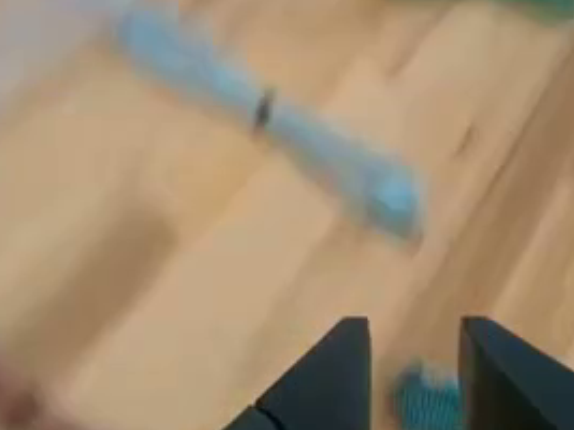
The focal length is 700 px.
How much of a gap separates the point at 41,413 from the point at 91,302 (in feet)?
0.149

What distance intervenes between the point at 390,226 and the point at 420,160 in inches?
1.81

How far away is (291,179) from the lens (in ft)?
1.090

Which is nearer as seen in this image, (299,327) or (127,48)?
(299,327)

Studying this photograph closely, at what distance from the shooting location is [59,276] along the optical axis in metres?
0.281

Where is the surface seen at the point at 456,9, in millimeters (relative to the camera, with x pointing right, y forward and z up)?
(104, 420, 126)

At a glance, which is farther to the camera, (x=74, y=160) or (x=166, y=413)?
(x=74, y=160)

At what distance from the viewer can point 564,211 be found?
376 millimetres

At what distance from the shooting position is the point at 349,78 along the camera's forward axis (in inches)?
14.57

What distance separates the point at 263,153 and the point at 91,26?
9.8 cm

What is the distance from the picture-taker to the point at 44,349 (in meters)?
0.267

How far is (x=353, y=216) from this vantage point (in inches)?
13.13

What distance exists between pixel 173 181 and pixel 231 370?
8.7 cm

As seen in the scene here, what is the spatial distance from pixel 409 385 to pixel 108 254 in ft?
0.446

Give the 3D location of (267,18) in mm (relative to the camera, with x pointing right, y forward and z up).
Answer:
(-9, 370, 103)

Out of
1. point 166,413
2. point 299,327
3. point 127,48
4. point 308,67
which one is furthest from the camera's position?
point 308,67

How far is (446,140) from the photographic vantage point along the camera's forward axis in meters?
0.372

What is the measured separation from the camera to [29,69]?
315mm

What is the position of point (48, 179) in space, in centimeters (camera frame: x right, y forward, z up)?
(-9.7, 29.6, 1.4)

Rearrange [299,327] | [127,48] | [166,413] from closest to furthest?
[166,413], [299,327], [127,48]

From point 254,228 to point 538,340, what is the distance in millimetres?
151

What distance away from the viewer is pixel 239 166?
327 millimetres

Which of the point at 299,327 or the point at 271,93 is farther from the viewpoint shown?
the point at 271,93
